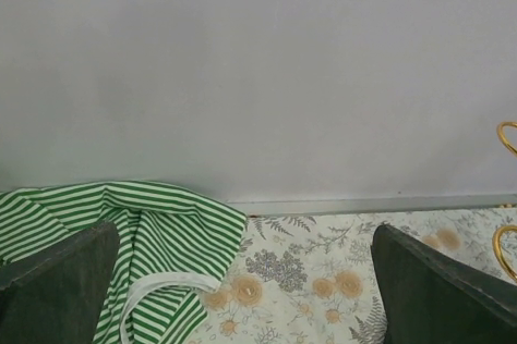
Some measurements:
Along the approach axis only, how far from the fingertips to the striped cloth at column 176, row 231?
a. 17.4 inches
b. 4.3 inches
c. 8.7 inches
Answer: c
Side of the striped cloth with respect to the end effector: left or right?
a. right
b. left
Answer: b
